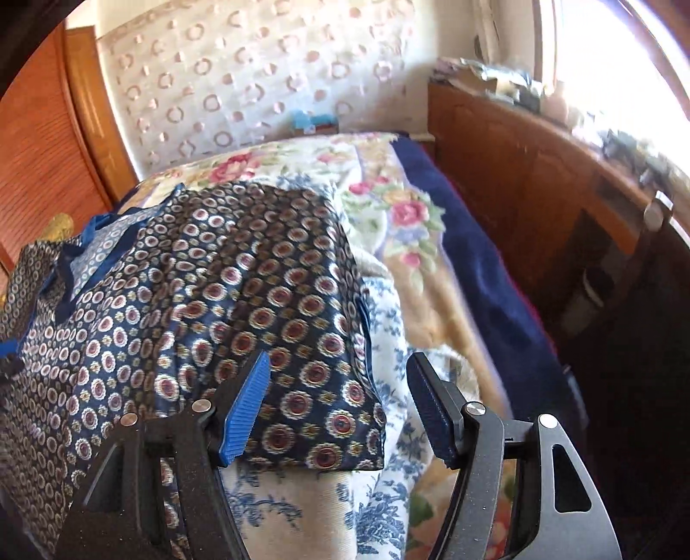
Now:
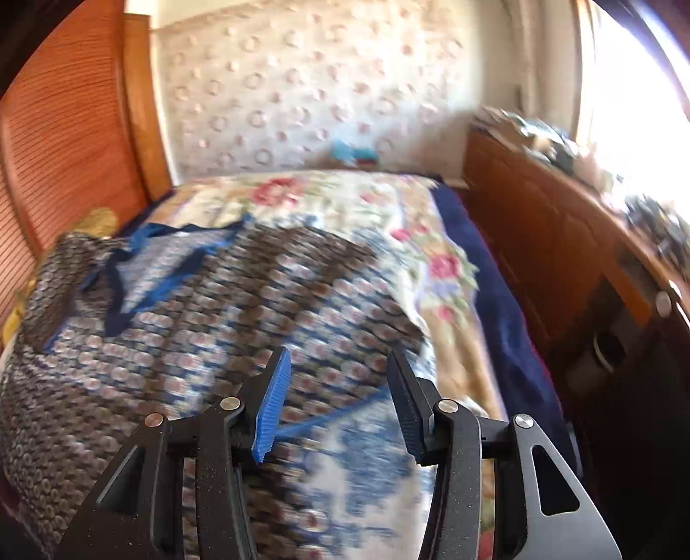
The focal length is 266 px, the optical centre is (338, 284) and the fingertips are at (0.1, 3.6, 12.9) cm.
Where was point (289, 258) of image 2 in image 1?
[206, 211]
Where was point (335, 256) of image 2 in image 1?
[248, 202]
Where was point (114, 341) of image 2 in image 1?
[62, 326]
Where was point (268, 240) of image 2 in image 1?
[191, 201]
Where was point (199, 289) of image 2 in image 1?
[126, 259]
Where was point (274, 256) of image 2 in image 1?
[192, 213]
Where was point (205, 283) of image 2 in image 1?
[132, 253]
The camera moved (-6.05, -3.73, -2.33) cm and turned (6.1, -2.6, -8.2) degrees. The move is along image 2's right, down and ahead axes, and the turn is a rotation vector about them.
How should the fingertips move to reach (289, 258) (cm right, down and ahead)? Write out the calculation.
In image 1: (206, 211)
Lens distortion: too large to triangulate
Estimated depth ~ 26.6 cm
Right of the camera = (x - centre x) * depth / focal length = (289 - 338) * 26.6 / 266 = -4.9 cm
Down from the camera = (y - centre y) * depth / focal length = (258 - 284) * 26.6 / 266 = -2.6 cm
Offset = (right, down, depth) - fingertips = (-4.9, -2.6, 26.6) - (0.1, 3.6, 12.9) = (-5.0, -6.2, 13.7) cm
If I closed now, would that point be between the fingertips? no
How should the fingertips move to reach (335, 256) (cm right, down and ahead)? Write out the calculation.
In image 1: (248, 202)
Lens distortion: too large to triangulate
Estimated depth ~ 28.3 cm
Right of the camera = (x - centre x) * depth / focal length = (335 - 338) * 28.3 / 266 = -0.3 cm
Down from the camera = (y - centre y) * depth / focal length = (256 - 284) * 28.3 / 266 = -3.0 cm
Offset = (right, down, depth) - fingertips = (-0.3, -3.0, 28.3) - (0.1, 3.6, 12.9) = (-0.4, -6.6, 15.4) cm
If I closed now, would that point be between the fingertips? no
